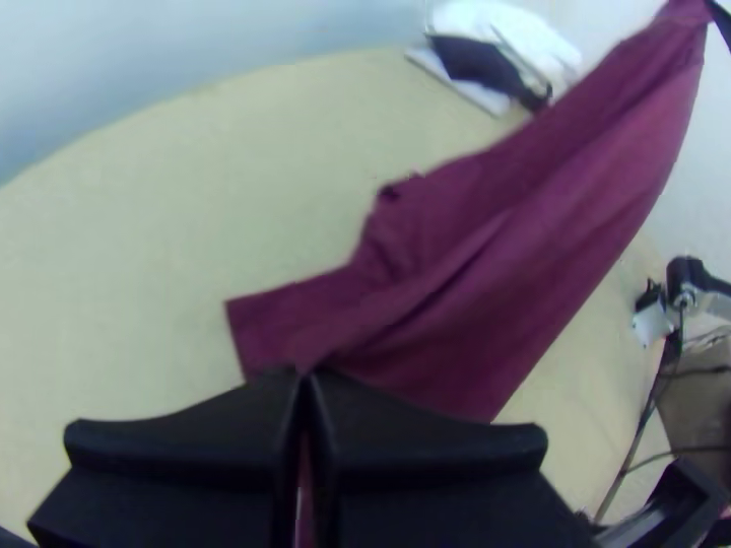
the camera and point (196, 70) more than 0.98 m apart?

no

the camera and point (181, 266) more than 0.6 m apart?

no

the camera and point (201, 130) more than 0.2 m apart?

yes

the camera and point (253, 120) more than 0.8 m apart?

no

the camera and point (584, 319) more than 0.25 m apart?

yes

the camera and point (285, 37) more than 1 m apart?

no

